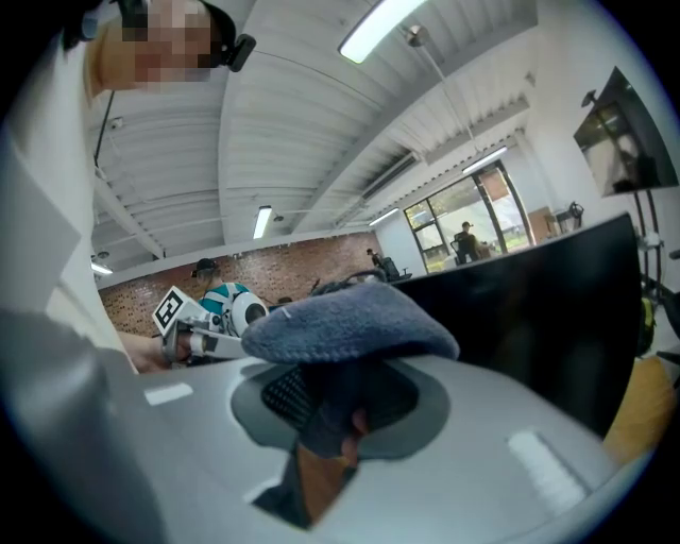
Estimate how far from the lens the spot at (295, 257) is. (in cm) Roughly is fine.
Roughly 418 centimeters.
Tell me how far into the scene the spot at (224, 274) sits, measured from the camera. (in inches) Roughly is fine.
Roughly 124 inches.
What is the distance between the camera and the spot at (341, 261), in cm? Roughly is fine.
Roughly 496 centimeters.
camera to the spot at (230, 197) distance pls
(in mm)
Roughly 2097 millimeters.
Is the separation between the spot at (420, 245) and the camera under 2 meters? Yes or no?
No.
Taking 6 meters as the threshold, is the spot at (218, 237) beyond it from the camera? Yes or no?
No.
